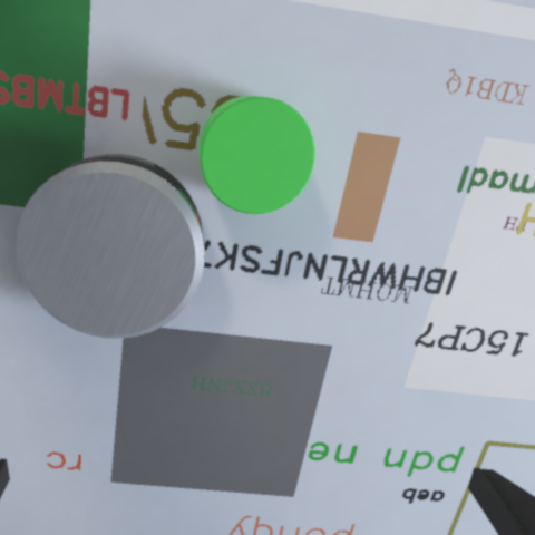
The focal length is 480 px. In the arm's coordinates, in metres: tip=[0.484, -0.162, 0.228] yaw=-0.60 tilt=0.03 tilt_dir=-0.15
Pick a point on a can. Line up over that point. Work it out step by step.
Can: pixel (112, 246)
Going straight down, the gripper lands at: (212, 255)
Error right in the image ≈ -0.047 m
Error up in the image ≈ 0.015 m
Image right, in the arm's axes = (cos(yaw), sin(yaw)) = (cos(-0.60), sin(-0.60)) = (0.825, -0.565)
Image up, in the arm's axes = (-sin(yaw), cos(yaw)) = (0.565, 0.825)
Move = error right · image right + error up · image up = -0.047 · (0.825, -0.565) + 0.015 · (0.565, 0.825) = (-0.030, 0.039) m
Goal = tip + move = (0.484, -0.162) + (-0.030, 0.039) = (0.454, -0.123) m
Length of the move = √((-0.030)² + 0.039²) = 0.049 m
Lined up already (within 0.02 m)? 0.049 ≥ 0.02, so no
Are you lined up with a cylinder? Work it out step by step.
Cylinder: pixel (256, 154)
Going straight down, the gripper lands at: (212, 255)
Error right in the image ≈ 0.015 m
Error up in the image ≈ 0.058 m
Image right, in the arm's axes = (cos(yaw), sin(yaw)) = (cos(-0.60), sin(-0.60)) = (0.825, -0.565)
Image up, in the arm's axes = (-sin(yaw), cos(yaw)) = (0.565, 0.825)
Move = error right · image right + error up · image up = 0.015 · (0.825, -0.565) + 0.058 · (0.565, 0.825) = (0.045, 0.039) m
Goal = tip + move = (0.484, -0.162) + (0.045, 0.039) = (0.529, -0.123) m
Length of the move = √(0.045² + 0.039²) = 0.060 m
Lined up (within 0.02 m)? 0.060 ≥ 0.02, so no
